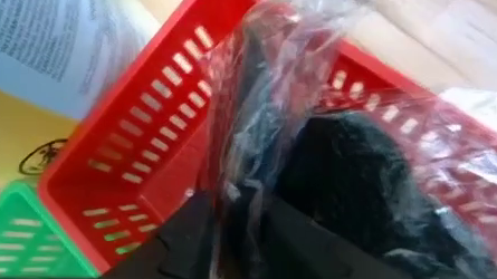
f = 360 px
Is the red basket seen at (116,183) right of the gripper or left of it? left
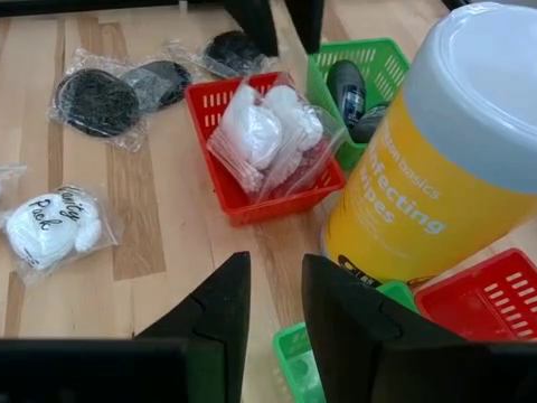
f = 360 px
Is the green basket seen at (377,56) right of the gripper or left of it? right
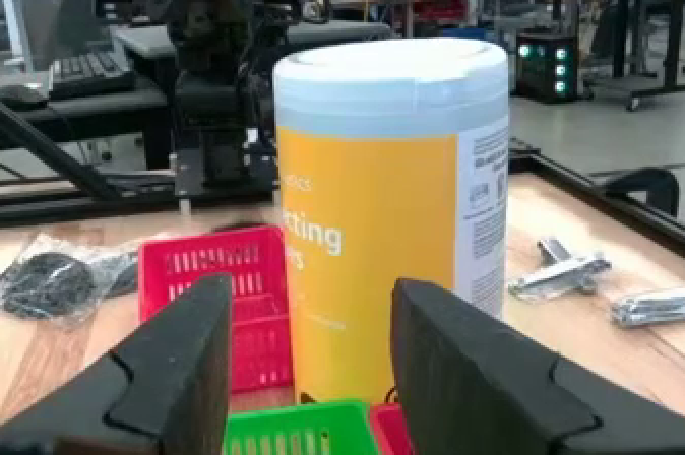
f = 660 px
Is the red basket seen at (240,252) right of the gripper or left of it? left
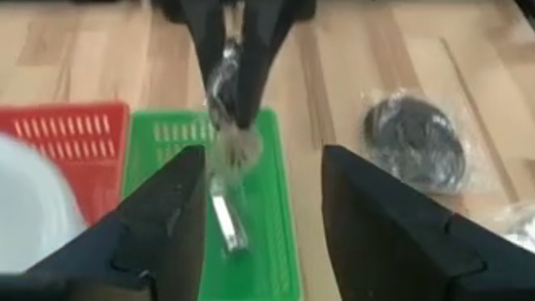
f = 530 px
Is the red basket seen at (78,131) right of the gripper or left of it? left
